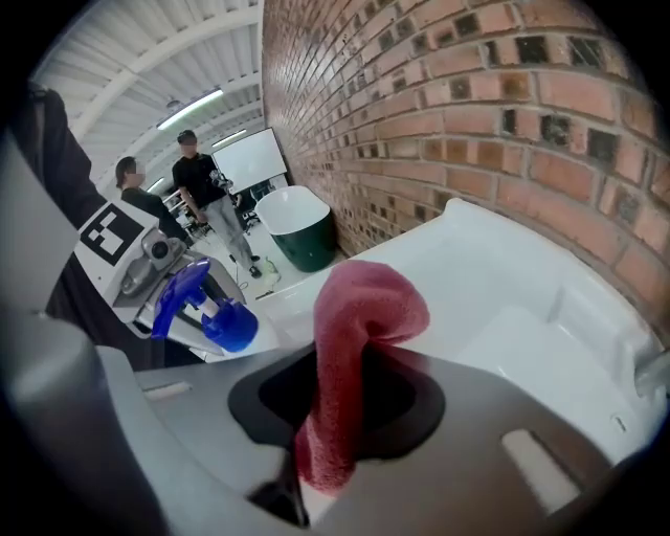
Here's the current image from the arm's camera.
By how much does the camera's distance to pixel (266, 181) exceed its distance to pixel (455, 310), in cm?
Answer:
272.7
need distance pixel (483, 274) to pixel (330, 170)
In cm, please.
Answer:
102.9
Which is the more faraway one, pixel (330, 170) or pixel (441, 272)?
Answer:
pixel (330, 170)
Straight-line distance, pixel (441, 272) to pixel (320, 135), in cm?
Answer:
102.4
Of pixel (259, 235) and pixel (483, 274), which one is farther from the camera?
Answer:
pixel (259, 235)
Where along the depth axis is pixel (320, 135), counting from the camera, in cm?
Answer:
80.6
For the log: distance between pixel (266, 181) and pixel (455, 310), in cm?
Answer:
366.5
